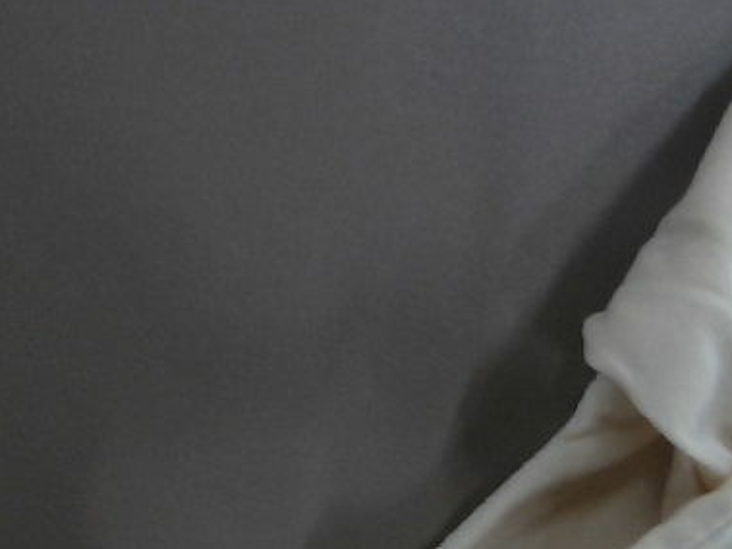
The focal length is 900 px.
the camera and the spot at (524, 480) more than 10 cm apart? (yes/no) yes
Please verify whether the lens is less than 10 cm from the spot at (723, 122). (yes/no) no
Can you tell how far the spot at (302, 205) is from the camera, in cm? 14.7 cm
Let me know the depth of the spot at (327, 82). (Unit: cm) 14.8 cm
